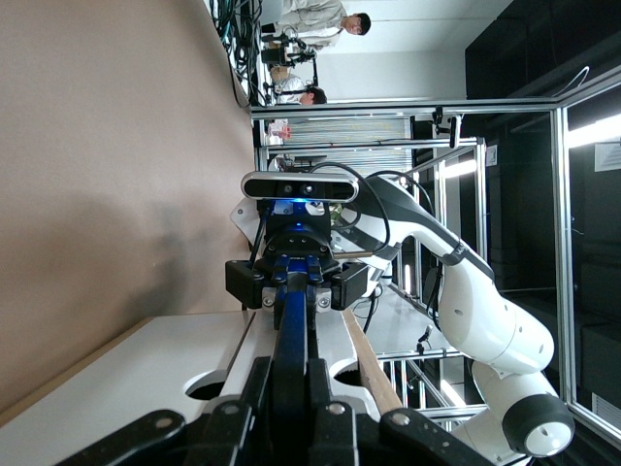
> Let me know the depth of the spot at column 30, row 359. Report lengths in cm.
22.4 centimeters.
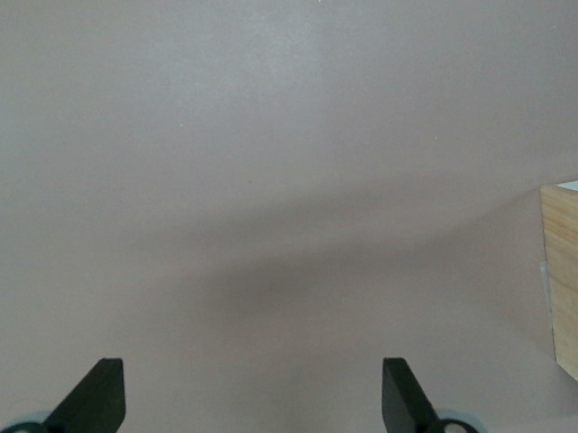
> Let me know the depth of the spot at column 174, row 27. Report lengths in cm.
49.6 centimeters.
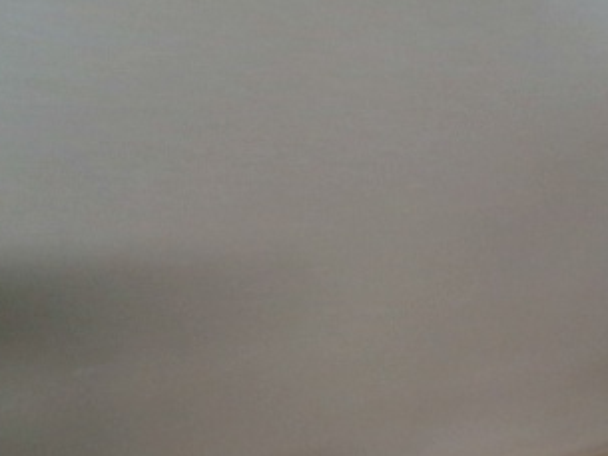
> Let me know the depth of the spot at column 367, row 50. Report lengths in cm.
28.8 centimeters.
